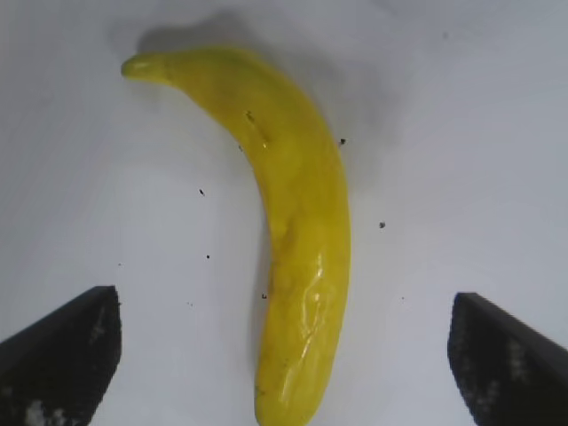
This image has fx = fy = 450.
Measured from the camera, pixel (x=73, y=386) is 3.8 inches away.
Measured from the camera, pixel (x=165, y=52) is 8.3 inches away.
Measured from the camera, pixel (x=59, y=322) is 3.8 inches away.
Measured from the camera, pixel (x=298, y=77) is 8.4 inches away.
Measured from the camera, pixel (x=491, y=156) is 8.3 inches away.
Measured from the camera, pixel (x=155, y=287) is 8.9 inches away.
